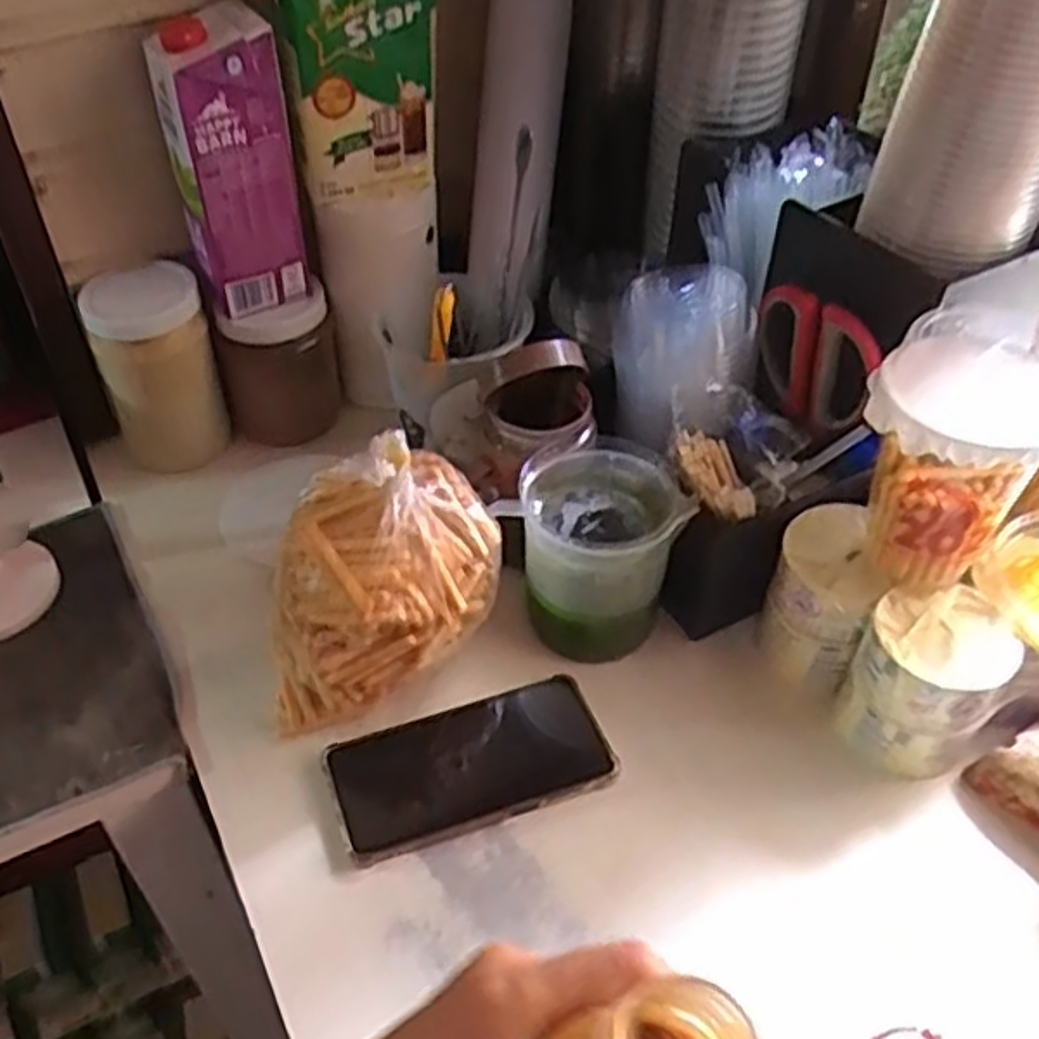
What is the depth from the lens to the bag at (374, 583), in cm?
60.1
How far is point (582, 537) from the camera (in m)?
0.589
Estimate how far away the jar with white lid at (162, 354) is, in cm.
78.5
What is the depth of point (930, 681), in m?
0.535
